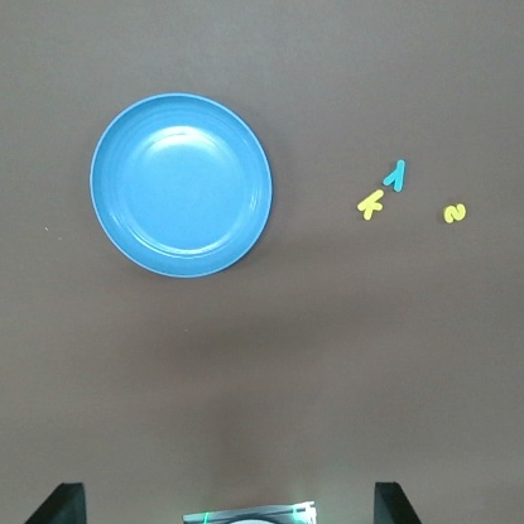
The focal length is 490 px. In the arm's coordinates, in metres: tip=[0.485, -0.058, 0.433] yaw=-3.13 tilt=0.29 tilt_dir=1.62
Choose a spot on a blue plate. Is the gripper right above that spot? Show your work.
Blue plate: at (181, 186)
Where the gripper would land: (248, 225)
Gap right in the picture ~ -0.074 m
Gap up in the picture ~ 0.044 m
Picture right, in the arm's axes = (cos(yaw), sin(yaw)) = (cos(-3.13), sin(-3.13)) = (-1.000, -0.012)
Picture up, in the arm's axes = (-sin(yaw), cos(yaw)) = (0.012, -1.000)
Move = gap right * picture right + gap up * picture up = -0.074 * (-1.000, -0.012) + 0.044 * (0.012, -1.000) = (0.075, -0.043) m
Target = tip + move = (0.485, -0.058) + (0.075, -0.043) = (0.560, -0.101) m
Distance to move = sqrt(0.075**2 + (-0.043)**2) = 0.086 m
Lined up (within 0.02 m)? 0.086 >= 0.02, so no
